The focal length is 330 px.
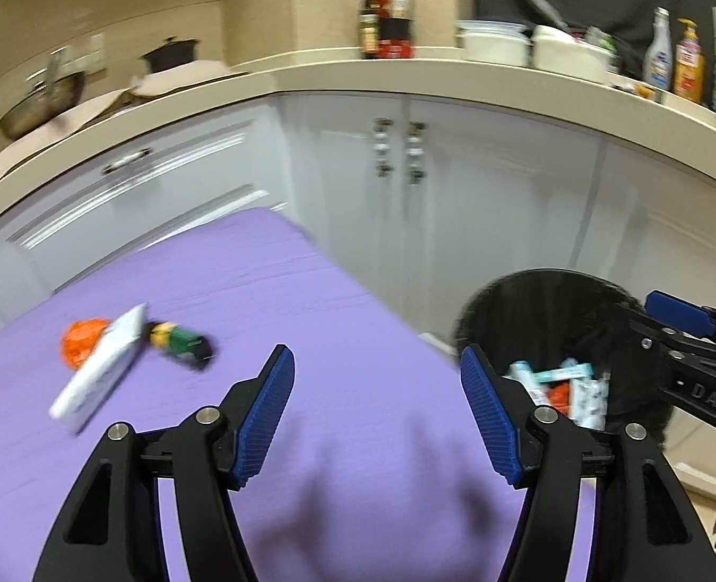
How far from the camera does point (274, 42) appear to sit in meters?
0.773

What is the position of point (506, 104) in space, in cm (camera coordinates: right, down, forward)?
(20.2, -25.5, 36.4)

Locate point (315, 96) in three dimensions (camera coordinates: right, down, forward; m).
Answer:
(-0.103, -0.435, 0.641)

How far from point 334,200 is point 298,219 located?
214 mm

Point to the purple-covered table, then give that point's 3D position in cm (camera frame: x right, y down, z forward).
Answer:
(282, 298), at (-6.3, 0.7, 26.8)

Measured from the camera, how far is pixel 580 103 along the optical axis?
28.7 cm

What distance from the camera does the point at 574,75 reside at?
422mm

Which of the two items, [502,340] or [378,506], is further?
[502,340]

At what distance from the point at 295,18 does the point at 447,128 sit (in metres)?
0.630

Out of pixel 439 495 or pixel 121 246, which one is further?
pixel 121 246

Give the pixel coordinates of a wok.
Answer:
(42, 102)

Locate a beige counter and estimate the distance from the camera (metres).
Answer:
[378, 69], 0.473 metres

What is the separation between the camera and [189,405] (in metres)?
0.191

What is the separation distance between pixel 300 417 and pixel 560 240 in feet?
1.517

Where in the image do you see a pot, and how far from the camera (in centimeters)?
[171, 53], 63.5 centimeters

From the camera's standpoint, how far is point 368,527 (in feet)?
0.434

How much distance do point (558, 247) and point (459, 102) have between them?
282 millimetres

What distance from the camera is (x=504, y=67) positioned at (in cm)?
33.1

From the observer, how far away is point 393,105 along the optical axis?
1.715 ft

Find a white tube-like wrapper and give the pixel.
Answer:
[102, 370]

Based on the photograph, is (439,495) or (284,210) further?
(284,210)

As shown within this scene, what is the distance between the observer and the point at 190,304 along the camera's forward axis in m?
0.270
